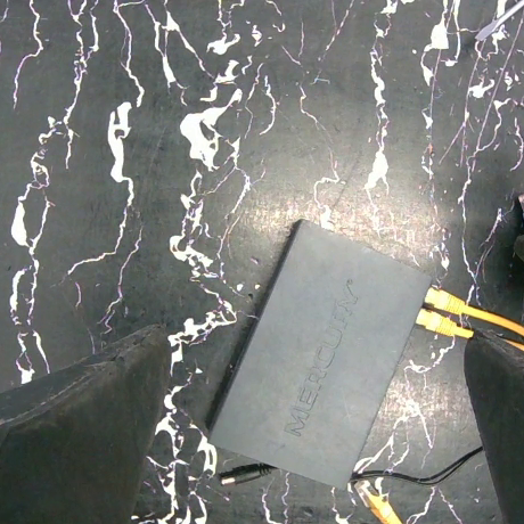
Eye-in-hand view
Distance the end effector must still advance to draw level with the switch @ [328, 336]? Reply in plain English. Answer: The switch @ [328, 336] lies ahead of the gripper tips, along the gripper axis, by 0.097 meters.
